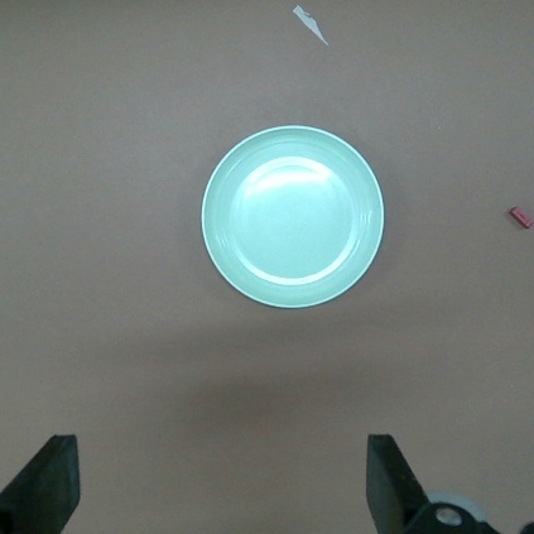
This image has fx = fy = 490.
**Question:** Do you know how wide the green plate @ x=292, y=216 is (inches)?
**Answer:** Roughly 7.8 inches.

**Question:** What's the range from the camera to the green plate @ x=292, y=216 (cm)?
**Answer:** Roughly 54.9 centimeters.

